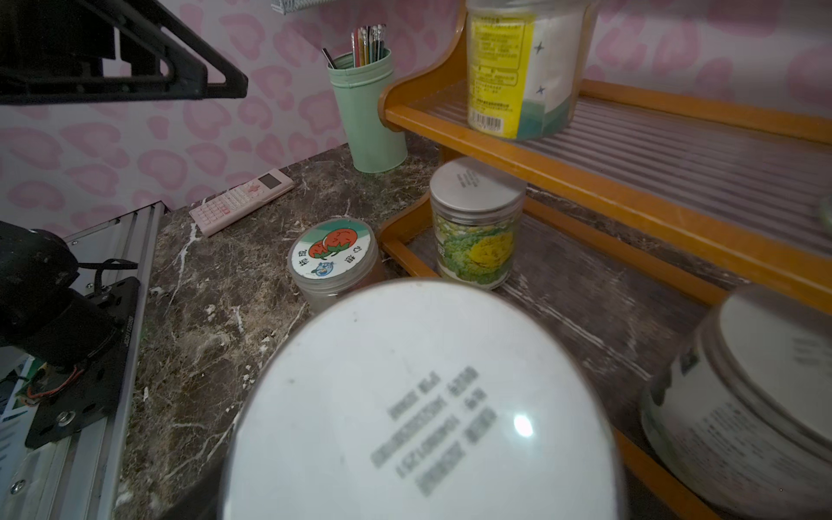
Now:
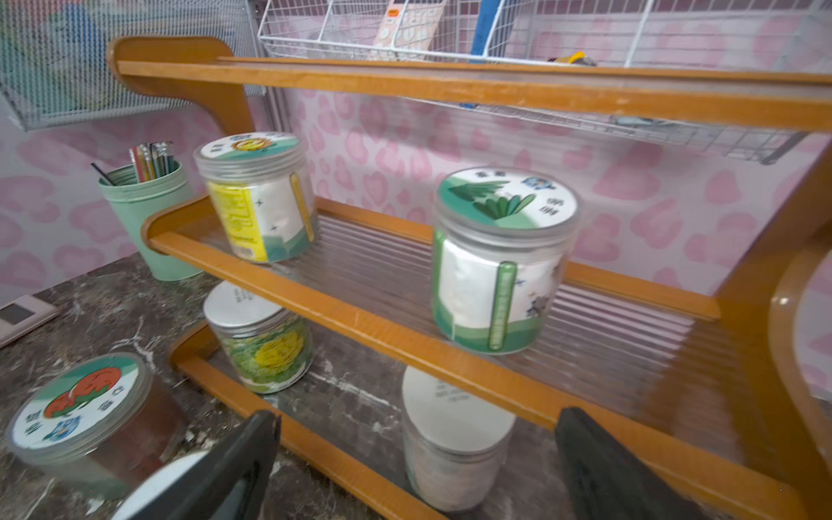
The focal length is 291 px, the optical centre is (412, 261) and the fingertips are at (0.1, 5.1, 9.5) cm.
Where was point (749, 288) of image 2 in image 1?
out of view
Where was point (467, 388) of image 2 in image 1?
out of view
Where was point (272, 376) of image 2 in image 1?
[477, 275]
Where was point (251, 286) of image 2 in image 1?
[506, 161]
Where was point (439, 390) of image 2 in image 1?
[800, 354]
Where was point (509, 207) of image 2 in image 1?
out of view
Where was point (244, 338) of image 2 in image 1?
[467, 226]
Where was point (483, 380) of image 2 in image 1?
out of view
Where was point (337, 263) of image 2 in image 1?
[610, 149]
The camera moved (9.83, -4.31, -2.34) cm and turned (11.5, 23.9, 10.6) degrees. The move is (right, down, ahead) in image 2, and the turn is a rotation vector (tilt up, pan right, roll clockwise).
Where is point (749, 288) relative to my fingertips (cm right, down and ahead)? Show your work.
Match in image 1: out of view, so can't triangulate
Depth by eye ≈ 18.8 cm
Right of the camera = (x - centre x) * depth / focal length = (749 - 412) * 18.8 / 291 = 21.8 cm
Down from the camera = (y - centre y) * depth / focal length = (288 - 261) * 18.8 / 291 = 1.7 cm
From the fingertips = (right, down, depth) - fingertips = (21.8, 1.7, 18.8) - (0.1, 5.1, 9.5) = (21.7, -3.4, 9.3) cm
Between the fingers? no
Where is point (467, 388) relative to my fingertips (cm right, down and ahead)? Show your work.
Match in image 1: out of view, so can't triangulate
Depth by eye ≈ 17.2 cm
Right of the camera ≈ 3.3 cm
Down from the camera ≈ 7.0 cm
From the fingertips = (right, down, depth) - fingertips = (3.3, 7.0, 17.2) - (0.1, 5.1, 9.5) = (3.2, 1.9, 7.7) cm
Between the fingers? no
